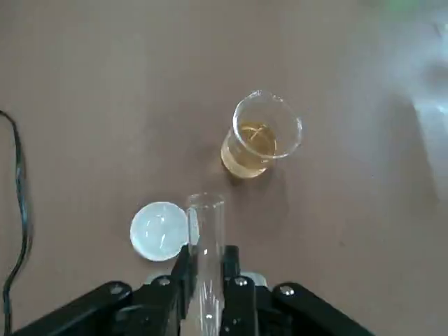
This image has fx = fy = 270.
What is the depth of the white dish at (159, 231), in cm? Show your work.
Physical size ≈ 6.7 cm
Opposite edges: (158, 201), (158, 261)
Size in pixels = 261 − 201 = 60 px
Depth = focal length × physical size ÷ size in pixels = 270 × 6.7 ÷ 60 = 30.1 cm
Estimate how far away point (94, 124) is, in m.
0.354
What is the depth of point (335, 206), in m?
0.393
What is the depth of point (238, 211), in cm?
36.1
